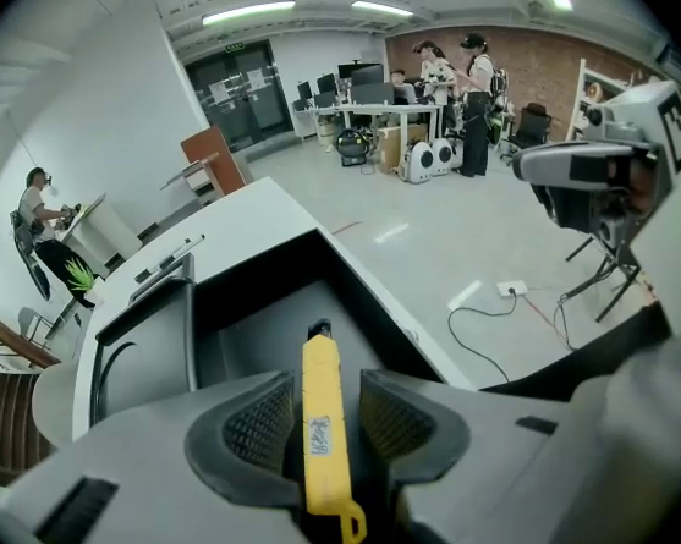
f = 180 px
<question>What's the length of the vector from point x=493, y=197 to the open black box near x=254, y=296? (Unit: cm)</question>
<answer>Somewhere around 240.9 cm.</answer>
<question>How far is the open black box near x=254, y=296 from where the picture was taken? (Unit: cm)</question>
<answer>17.5 cm from the camera.</answer>
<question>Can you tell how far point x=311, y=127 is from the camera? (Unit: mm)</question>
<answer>Close to 3984 mm.</answer>
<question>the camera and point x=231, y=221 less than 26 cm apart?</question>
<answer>No</answer>
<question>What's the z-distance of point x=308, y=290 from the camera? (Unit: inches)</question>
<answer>7.5 in, roughly.</answer>
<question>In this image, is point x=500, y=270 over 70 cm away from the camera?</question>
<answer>Yes</answer>
